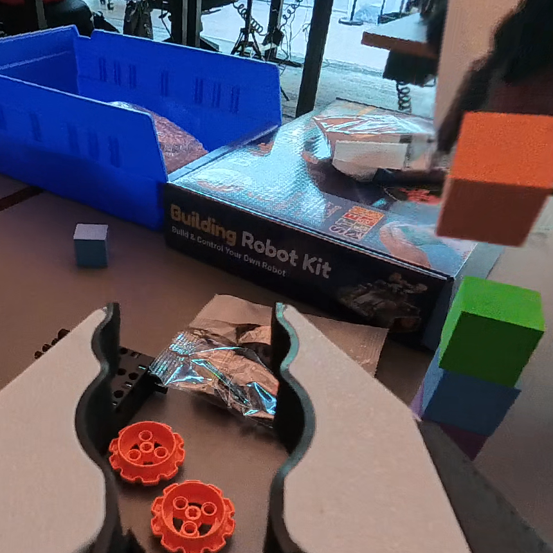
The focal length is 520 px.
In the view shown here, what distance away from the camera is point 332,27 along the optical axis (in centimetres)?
552.1

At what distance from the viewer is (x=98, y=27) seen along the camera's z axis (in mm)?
3159

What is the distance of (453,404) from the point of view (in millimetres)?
198

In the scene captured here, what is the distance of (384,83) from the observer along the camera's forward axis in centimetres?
403.6

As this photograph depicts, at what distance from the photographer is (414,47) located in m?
1.634

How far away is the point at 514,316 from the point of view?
0.183 m

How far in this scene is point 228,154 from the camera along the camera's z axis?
0.484 m

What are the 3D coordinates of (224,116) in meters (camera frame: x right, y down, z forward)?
(-0.064, -0.168, 0.608)

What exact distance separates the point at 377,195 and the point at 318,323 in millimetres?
125

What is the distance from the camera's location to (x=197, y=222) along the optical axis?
1.368ft

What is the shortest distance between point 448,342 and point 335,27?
564.2cm

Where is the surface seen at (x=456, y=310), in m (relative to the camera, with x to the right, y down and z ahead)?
(0.061, 0.015, 0.194)

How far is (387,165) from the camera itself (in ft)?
1.440

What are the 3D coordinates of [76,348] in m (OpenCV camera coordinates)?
(-0.044, 0.016, 0.106)
